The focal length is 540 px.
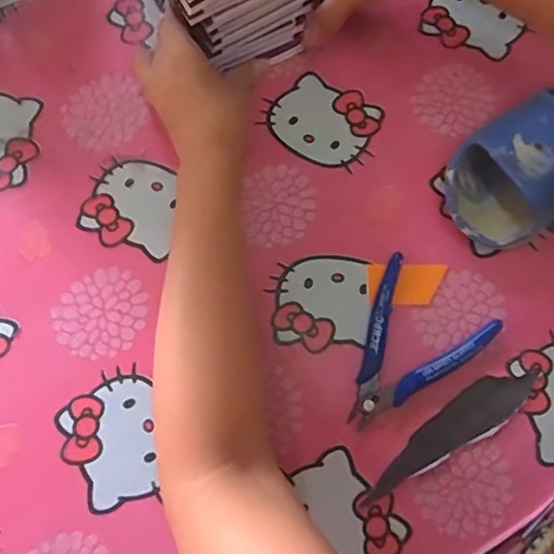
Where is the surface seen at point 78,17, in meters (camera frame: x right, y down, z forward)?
(-0.165, -0.215, 0.445)

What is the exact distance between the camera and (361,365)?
377 millimetres

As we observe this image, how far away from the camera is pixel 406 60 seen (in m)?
0.45

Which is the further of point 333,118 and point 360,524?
point 333,118

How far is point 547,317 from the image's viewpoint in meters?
0.39

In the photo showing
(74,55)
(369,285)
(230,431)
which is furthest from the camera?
(74,55)

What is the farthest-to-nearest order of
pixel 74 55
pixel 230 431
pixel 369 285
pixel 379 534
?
pixel 74 55, pixel 369 285, pixel 379 534, pixel 230 431

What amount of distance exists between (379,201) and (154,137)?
18.2 cm

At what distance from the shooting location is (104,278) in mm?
396

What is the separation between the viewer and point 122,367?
0.38 m

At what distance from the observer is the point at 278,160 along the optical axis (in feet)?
1.37

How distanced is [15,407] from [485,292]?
1.118 ft

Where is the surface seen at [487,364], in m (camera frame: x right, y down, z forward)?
(0.148, 0.062, 0.382)

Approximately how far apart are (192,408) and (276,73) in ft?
0.93

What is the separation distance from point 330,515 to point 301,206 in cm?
21.7

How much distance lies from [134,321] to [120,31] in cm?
24.2

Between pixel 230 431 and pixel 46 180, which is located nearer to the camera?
pixel 230 431

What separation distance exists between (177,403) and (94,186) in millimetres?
198

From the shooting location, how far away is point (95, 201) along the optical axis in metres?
0.41

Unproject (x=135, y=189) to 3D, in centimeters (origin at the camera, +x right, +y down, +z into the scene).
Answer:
(-10.7, -6.7, 41.1)

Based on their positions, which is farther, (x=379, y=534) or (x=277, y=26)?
(x=277, y=26)

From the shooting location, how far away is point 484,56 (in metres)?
0.45

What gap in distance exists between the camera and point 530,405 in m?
0.38
